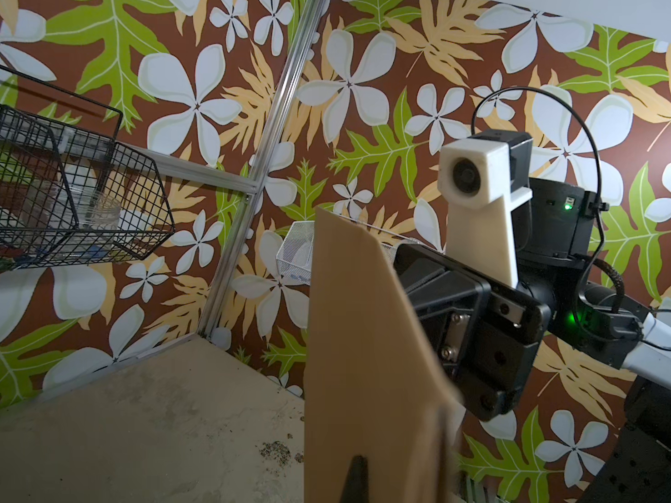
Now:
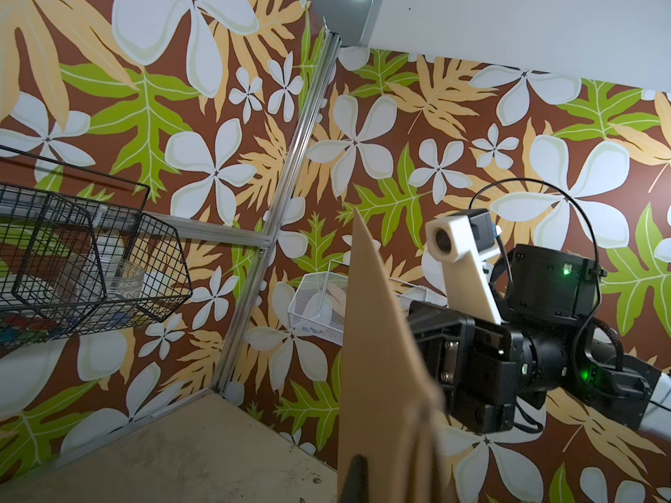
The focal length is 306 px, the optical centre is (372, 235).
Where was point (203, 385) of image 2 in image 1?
[189, 330]
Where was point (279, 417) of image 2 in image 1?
[266, 361]
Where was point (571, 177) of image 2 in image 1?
[572, 132]
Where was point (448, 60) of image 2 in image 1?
out of view
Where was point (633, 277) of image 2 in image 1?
[621, 236]
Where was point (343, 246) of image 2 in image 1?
[334, 195]
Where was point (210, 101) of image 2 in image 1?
[188, 19]
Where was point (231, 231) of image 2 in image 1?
[215, 173]
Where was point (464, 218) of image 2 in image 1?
moved
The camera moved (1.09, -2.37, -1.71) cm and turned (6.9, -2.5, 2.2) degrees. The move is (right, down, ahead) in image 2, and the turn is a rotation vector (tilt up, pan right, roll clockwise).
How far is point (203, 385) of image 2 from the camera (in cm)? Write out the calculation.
Same point in image 1: (189, 330)
Lens distortion: small, but non-square pixels can throw off triangulation
Estimated depth ~ 77.8 cm
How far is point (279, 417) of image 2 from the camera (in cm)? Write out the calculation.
Same point in image 1: (266, 361)
Lens distortion: small, but non-square pixels can throw off triangulation
Estimated depth ~ 77.9 cm
